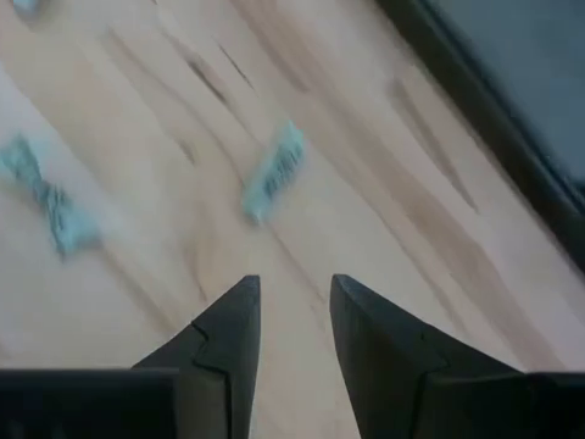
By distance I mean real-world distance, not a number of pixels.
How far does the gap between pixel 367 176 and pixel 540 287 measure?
147 millimetres

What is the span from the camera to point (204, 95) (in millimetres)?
209

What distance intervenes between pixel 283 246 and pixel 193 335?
14.0 centimetres

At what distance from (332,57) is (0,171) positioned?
19.4cm

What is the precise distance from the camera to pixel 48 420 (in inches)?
1.36

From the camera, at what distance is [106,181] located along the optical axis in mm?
178

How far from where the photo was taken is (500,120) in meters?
0.280

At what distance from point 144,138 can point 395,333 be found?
0.161 m

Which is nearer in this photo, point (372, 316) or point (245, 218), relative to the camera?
point (372, 316)

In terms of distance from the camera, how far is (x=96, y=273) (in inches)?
6.59

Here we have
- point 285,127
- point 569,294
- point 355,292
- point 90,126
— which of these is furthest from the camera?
point 569,294

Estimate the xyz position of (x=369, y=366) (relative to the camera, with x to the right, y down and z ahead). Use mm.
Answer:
(15, 29, 79)

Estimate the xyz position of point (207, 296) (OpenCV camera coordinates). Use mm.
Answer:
(-41, 37, 185)

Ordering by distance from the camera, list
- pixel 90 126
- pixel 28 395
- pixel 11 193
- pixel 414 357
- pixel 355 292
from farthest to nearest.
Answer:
pixel 90 126, pixel 11 193, pixel 355 292, pixel 414 357, pixel 28 395

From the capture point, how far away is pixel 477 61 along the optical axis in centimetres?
28.0

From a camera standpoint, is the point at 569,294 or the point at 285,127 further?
the point at 569,294

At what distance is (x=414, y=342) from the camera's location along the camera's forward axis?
70 mm

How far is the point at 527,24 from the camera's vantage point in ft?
1.077

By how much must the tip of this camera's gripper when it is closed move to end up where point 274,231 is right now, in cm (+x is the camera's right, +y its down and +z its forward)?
(-1.1, -1.3, 9.8)

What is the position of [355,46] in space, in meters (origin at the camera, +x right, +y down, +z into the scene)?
(0.040, -0.113, 0.263)

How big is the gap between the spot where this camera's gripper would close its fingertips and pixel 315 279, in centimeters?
10.3

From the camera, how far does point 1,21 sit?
175 mm

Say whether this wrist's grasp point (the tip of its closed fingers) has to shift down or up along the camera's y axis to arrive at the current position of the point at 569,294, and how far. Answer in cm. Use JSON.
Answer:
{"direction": "down", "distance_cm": 3.3}

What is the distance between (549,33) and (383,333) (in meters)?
0.365

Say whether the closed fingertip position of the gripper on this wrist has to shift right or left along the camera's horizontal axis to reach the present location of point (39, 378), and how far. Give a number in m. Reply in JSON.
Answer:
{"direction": "left", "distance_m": 0.024}

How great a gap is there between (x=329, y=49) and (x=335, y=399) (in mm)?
205
